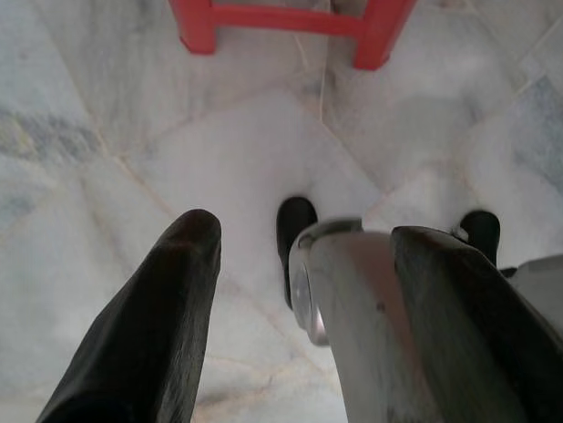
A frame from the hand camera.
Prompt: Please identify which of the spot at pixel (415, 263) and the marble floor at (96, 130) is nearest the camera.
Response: The spot at pixel (415, 263).

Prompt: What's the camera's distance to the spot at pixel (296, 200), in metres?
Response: 0.621m.

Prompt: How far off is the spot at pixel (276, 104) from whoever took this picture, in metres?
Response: 0.620m.

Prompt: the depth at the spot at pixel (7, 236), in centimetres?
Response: 63.1cm.

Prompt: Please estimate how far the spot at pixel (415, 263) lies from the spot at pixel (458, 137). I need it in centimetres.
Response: 62.5cm.

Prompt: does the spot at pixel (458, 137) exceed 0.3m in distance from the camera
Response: Yep.

